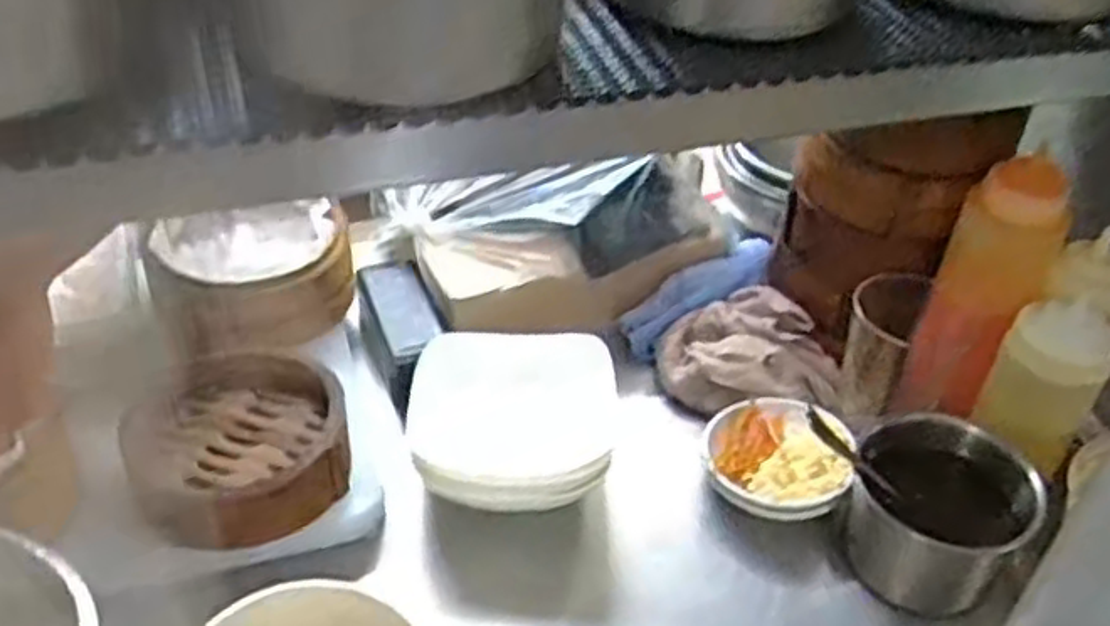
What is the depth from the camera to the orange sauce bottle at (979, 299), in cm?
72.9
